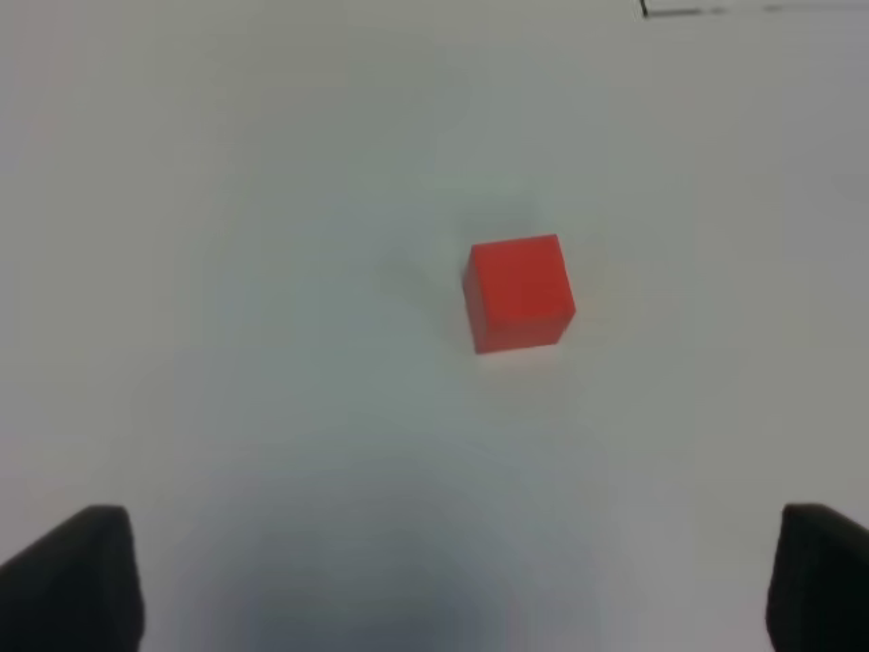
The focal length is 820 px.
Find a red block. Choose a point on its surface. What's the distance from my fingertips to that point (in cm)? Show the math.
Where the fingertips would meet: at (464, 531), depth ≈ 12.4 cm
Red block: at (518, 285), depth ≈ 35.8 cm
Ahead = object depth − fingertip depth = 35.8 − 12.4 = 23.4 cm
Right of the fingertips ≈ 3.0 cm
Down from the fingertips ≈ -5.0 cm
Straight-line distance = √(ahead² + right² + down²) = √(23.4² + 3.0² + (-5.0)²) = 24.1 cm
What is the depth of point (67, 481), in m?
0.36
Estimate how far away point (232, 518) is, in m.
0.36
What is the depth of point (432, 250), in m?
0.41
